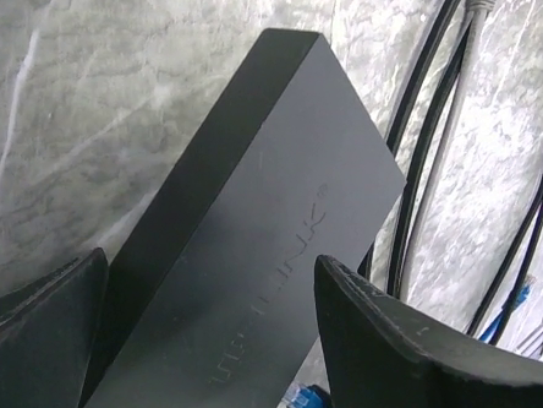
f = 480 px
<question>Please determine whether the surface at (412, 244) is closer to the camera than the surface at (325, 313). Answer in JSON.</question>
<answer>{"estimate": false}</answer>
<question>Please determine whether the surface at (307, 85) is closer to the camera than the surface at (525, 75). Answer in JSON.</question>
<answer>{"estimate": true}</answer>
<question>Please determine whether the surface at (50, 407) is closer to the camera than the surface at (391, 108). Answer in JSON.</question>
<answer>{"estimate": true}</answer>
